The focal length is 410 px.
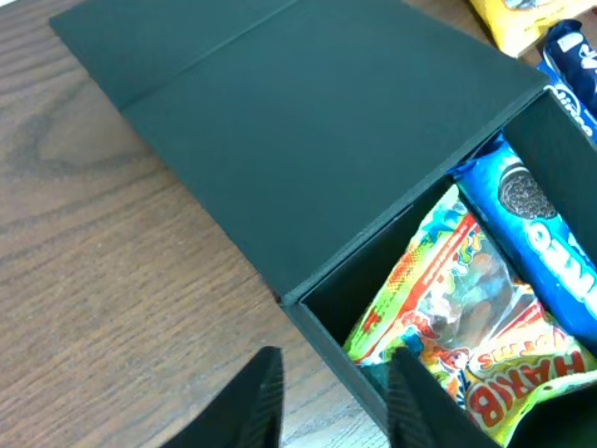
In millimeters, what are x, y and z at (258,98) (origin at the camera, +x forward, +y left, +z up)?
(257, 24, 78)

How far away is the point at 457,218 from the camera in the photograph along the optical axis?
26.4 centimetres

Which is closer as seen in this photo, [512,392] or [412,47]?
[512,392]

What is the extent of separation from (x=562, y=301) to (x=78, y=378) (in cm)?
30.1

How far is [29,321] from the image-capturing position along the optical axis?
25.0 cm

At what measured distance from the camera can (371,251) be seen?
0.274m

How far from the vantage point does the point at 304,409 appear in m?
0.256

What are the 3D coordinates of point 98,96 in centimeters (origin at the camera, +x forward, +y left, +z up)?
(27.9, 13.1, 8.4)

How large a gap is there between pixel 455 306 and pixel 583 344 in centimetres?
8.7

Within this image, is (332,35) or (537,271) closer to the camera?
(537,271)

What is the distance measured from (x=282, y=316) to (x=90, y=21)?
23.7 centimetres

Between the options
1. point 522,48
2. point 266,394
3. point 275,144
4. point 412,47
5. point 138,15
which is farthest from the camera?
point 522,48

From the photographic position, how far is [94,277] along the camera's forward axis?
0.258m

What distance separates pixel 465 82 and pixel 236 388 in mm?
225

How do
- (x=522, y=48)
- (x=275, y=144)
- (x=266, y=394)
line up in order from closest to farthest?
(x=266, y=394) → (x=275, y=144) → (x=522, y=48)

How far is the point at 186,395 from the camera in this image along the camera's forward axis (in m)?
0.251

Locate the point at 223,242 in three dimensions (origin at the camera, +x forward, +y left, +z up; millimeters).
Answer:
(270, 48, -12)

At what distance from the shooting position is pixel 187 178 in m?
0.235

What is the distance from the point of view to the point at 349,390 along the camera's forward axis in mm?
258

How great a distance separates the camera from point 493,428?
22.9 cm

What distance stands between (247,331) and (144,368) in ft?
0.208

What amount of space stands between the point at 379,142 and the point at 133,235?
0.163 m

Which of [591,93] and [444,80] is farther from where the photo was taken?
[591,93]
